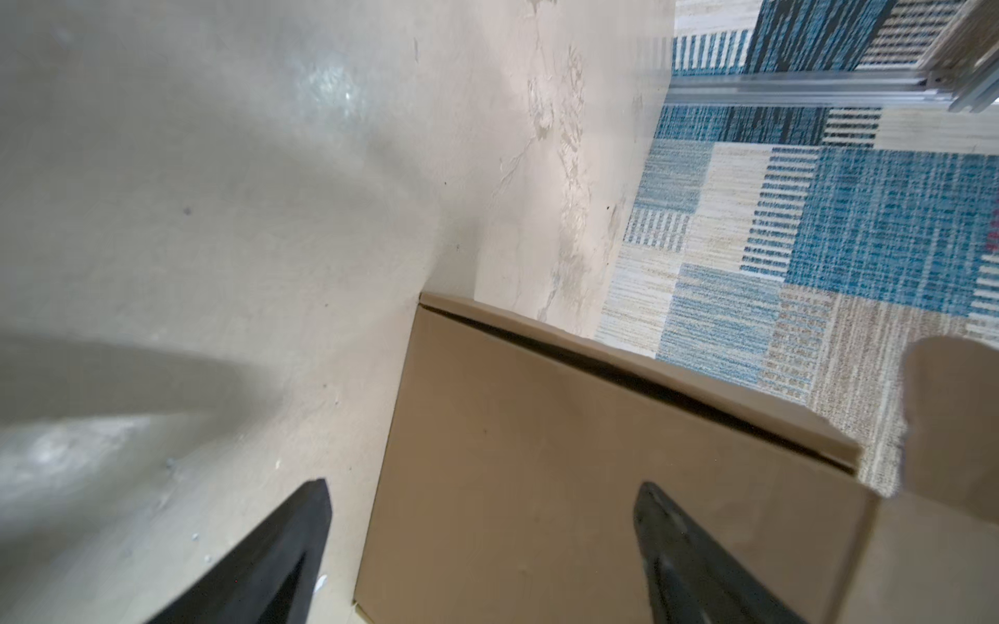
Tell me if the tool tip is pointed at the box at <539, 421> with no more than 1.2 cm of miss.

no

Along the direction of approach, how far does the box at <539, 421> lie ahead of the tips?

35 mm

